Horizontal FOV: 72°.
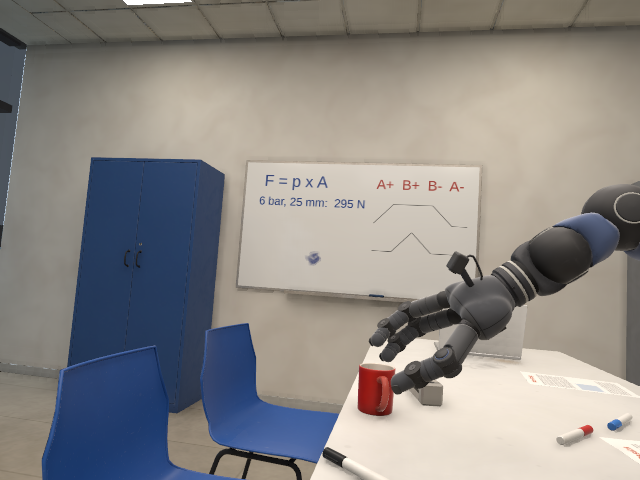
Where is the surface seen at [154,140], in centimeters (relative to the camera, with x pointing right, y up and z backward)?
(-142.3, 85.6, -377.3)

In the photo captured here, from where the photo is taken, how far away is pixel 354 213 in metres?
3.383

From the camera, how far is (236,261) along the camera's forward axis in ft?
11.612

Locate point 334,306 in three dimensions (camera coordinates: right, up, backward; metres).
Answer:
(0.111, -0.510, -3.366)

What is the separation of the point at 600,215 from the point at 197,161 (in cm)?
295.5

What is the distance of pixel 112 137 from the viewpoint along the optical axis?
384.9 cm

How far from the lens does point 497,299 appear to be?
22.09 inches

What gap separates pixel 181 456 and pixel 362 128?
255.9 centimetres

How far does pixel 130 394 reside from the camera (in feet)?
3.485

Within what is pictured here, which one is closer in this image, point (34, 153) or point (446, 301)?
point (446, 301)

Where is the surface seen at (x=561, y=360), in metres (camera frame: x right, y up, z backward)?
(1.029, -0.513, -1.869)

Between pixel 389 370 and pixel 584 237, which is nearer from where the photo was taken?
pixel 584 237

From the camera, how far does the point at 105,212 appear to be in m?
3.282

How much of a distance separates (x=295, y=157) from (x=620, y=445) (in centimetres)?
299.2

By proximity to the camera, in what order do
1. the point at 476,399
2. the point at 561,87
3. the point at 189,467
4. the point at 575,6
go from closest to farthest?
the point at 476,399 → the point at 189,467 → the point at 575,6 → the point at 561,87

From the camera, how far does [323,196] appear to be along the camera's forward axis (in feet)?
11.285

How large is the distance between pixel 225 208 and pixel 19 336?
2.160m

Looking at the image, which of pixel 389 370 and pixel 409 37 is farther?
pixel 409 37

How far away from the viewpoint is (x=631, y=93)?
10.282ft

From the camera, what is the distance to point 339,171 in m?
3.436

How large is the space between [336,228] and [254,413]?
189.1cm

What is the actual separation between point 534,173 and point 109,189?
10.328ft

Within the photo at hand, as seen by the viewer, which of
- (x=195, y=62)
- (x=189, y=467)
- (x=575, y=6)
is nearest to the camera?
(x=189, y=467)
